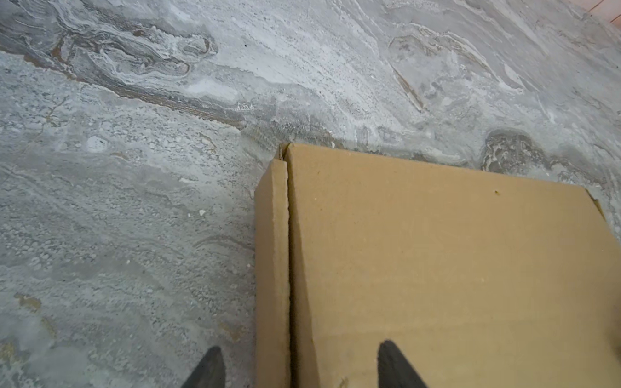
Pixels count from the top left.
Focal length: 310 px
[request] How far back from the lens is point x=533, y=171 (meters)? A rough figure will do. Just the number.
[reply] 0.34
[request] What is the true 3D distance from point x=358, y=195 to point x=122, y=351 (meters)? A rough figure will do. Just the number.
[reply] 0.14
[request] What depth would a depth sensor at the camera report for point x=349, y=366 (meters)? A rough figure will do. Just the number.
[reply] 0.13
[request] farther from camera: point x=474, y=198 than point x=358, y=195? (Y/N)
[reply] Y
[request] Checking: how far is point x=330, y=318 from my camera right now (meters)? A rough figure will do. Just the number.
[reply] 0.14
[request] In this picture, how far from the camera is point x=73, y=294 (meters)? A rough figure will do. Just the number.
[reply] 0.15
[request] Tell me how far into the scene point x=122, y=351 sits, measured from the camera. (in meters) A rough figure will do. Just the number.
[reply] 0.15
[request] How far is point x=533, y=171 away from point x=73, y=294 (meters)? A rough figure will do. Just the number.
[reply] 0.41
